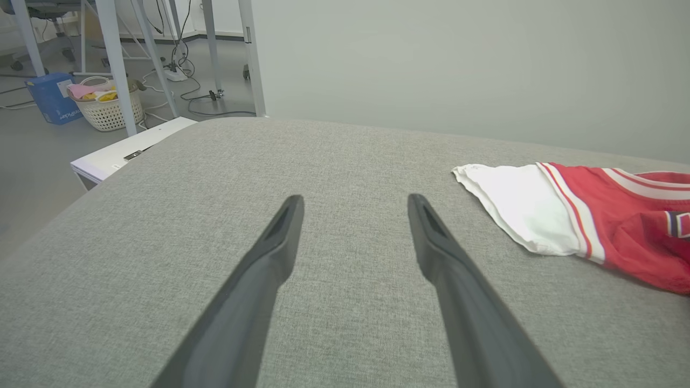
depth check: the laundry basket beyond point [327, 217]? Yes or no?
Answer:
Yes.
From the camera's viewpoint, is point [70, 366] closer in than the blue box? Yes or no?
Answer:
Yes.
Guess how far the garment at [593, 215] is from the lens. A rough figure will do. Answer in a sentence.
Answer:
The garment at [593, 215] sits about 233 mm away.
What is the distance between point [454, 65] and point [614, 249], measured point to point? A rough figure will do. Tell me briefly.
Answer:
462 mm or so.
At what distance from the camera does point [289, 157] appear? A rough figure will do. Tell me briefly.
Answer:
323 mm, roughly.
